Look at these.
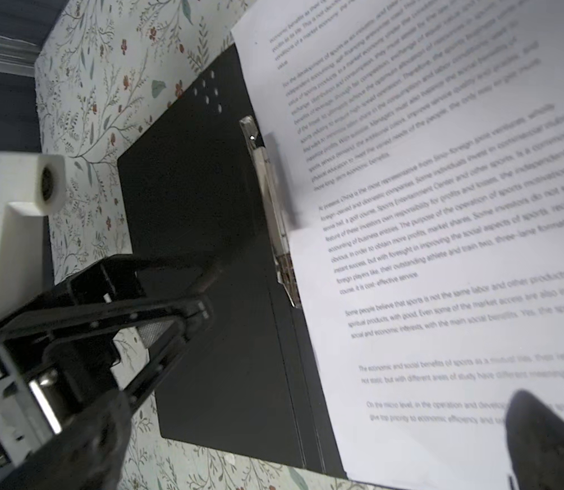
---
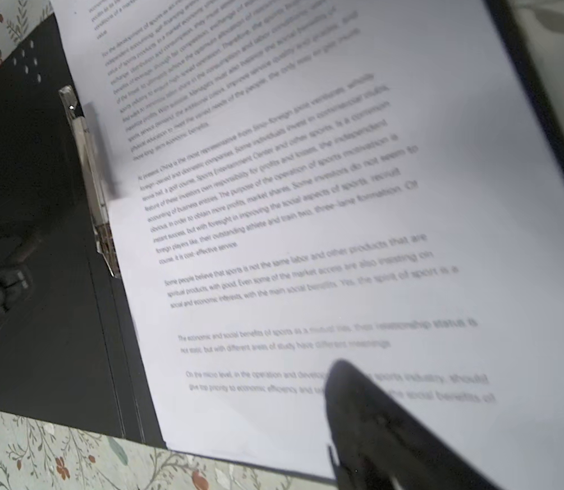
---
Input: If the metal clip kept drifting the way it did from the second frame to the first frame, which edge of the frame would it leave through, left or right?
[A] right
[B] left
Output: [A] right
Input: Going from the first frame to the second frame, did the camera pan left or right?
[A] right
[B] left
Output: [A] right
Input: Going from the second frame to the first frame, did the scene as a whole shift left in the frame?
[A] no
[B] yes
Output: [A] no
